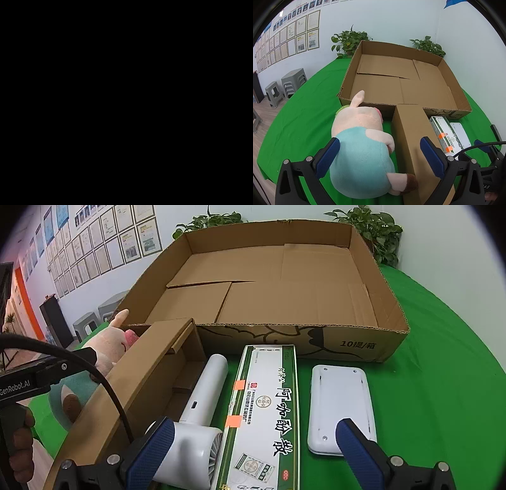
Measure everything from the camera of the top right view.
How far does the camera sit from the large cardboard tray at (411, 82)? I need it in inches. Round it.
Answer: roughly 15 in
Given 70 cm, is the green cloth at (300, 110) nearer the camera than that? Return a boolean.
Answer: true
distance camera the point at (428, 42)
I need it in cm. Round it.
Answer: roughly 90 cm
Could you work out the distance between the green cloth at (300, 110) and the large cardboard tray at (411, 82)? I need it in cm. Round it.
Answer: roughly 48 cm
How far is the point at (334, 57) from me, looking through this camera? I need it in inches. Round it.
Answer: roughly 42 in
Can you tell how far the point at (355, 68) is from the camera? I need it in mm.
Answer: roughly 369 mm
